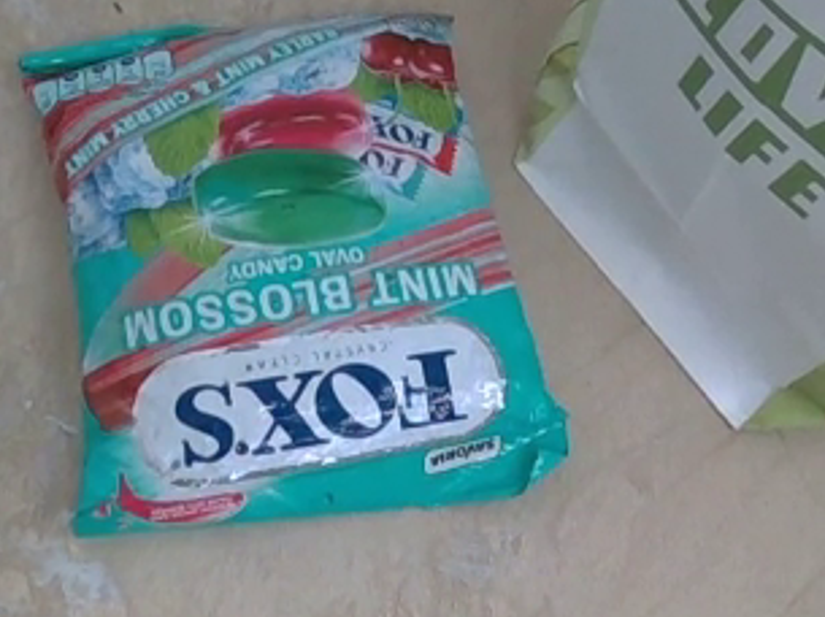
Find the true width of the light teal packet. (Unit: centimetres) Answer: 12
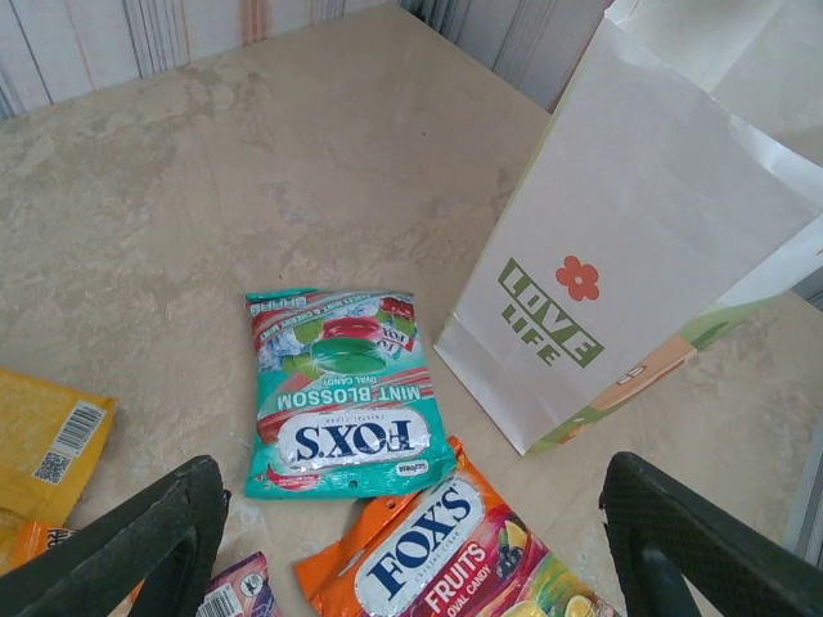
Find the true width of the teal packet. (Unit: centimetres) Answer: 12
